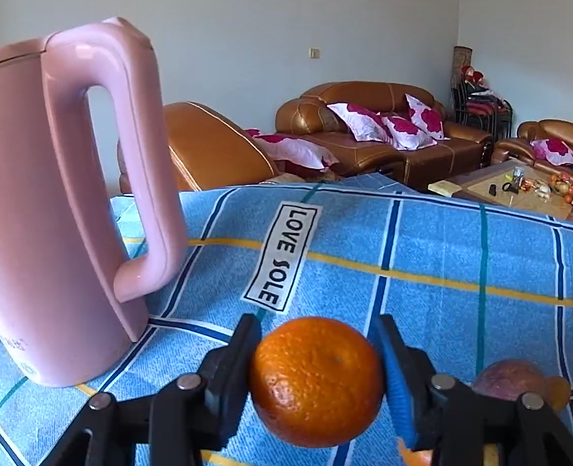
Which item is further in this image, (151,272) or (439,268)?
(439,268)

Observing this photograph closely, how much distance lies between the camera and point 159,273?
0.17 metres

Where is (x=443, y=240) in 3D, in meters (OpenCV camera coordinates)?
(0.123, 0.005, 0.222)

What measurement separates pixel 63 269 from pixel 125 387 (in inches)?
3.27

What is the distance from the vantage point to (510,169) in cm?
157.4

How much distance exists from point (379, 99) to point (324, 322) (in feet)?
9.09

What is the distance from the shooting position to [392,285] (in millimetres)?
212

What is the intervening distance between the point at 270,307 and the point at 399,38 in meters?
3.47

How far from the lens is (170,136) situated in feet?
2.97

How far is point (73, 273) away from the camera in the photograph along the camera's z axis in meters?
0.15

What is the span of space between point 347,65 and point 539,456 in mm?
2958

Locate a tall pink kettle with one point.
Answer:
(36, 212)

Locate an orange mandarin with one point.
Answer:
(318,381)

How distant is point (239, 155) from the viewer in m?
0.92

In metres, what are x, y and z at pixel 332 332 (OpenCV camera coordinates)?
(0.014, 0.031, 0.094)

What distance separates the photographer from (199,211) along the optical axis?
0.29 metres

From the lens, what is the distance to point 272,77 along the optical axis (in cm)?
218.0

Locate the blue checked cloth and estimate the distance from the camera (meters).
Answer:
(426,262), 0.216 meters

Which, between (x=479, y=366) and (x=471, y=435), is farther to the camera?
(x=479, y=366)
